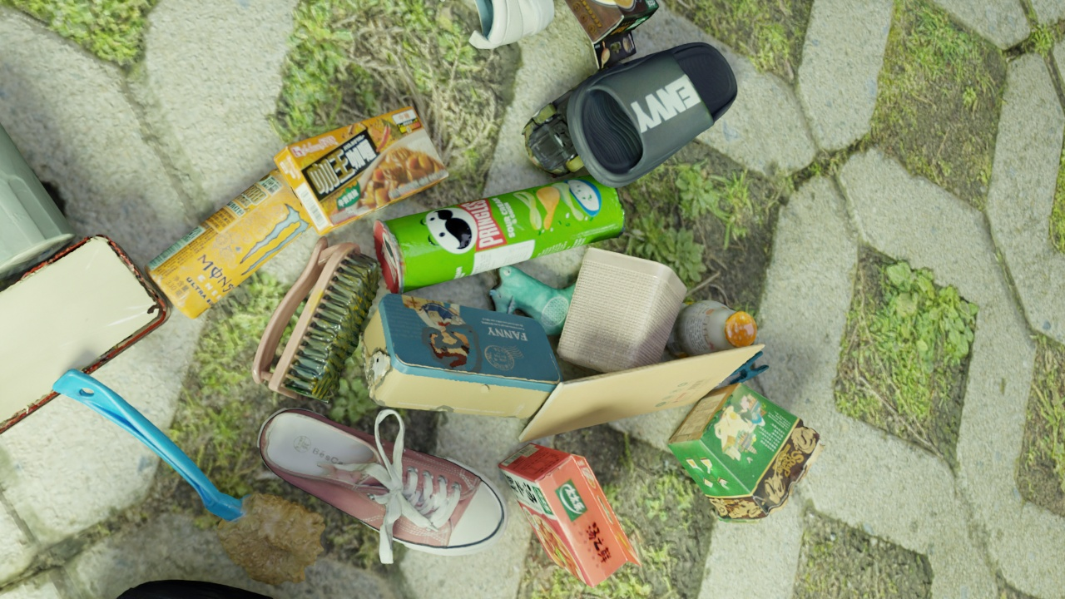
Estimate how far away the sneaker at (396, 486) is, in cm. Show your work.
Edges: (276, 411), (479, 551)
Physical span across the line of sight: about 21.4 cm
Span in pixels = sqrt((479 - 276)^2 + (551 - 411)^2) = 247 px
Focal length: about 760 px
Distance = focal length * physical span / span in pixels = 760 * 21.4 / 247 = 65.8 cm
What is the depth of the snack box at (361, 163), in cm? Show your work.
Edges: (294, 195), (428, 135)
Physical span across the line of sight: about 12.9 cm
Span in pixels = sqrt((428 - 294)^2 + (195 - 135)^2) = 147 px
Distance = focal length * physical span / span in pixels = 760 * 12.9 / 147 = 66.7 cm
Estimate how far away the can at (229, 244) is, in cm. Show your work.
Edges: (165, 295), (295, 196)
Physical span across the line of sight: about 13.8 cm
Span in pixels = sqrt((295 - 165)^2 + (295 - 196)^2) = 163 px
Distance = focal length * physical span / span in pixels = 760 * 13.8 / 163 = 64.3 cm
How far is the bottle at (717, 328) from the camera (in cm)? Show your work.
Edges: (667, 343), (757, 326)
Physical span across the line of sight: about 9.4 cm
Span in pixels = sqrt((757 - 667)^2 + (343 - 326)^2) = 92 px
Distance = focal length * physical span / span in pixels = 760 * 9.4 / 92 = 77.7 cm
